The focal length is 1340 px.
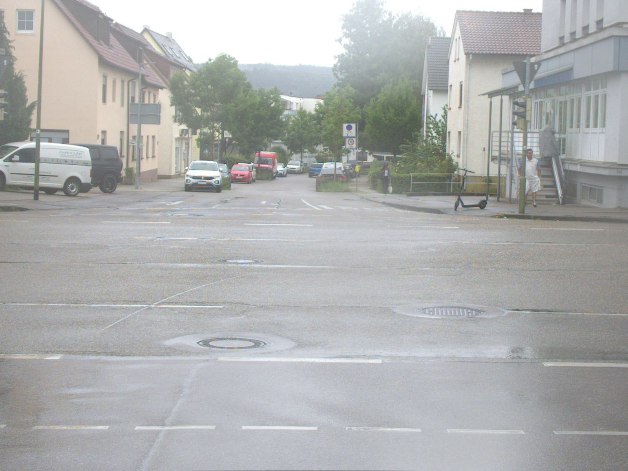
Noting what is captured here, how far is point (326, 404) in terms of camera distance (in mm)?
10261

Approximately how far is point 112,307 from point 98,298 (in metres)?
0.54

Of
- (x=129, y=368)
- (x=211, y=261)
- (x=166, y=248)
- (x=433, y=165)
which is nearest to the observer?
(x=129, y=368)

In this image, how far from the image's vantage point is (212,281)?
60.6 feet

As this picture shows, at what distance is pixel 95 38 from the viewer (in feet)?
215

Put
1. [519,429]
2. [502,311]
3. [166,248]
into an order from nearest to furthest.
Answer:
1. [519,429]
2. [502,311]
3. [166,248]

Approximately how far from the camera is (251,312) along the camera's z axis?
51.6 ft

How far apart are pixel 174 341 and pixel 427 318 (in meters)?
3.11

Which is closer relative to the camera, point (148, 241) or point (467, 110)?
point (148, 241)

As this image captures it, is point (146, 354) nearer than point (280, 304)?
Yes

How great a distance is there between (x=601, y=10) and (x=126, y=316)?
3038cm

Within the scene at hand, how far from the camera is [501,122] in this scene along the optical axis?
7424cm

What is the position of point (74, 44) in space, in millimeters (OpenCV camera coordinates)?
(-11700, -9244, 65465)

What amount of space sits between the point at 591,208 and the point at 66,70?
35.8 meters

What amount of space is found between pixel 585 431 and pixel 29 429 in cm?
387

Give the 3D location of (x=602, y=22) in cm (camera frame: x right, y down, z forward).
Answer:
(882, -645, 4120)

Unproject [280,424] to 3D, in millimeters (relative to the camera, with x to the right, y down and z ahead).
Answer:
(-232, 1304, 9347)

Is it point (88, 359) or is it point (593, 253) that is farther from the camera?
point (593, 253)

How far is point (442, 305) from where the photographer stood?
16176 millimetres

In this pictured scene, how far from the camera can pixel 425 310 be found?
1593 cm

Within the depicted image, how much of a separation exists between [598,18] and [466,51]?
37307mm

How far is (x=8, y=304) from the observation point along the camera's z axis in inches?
633

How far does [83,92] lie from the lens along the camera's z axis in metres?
65.7
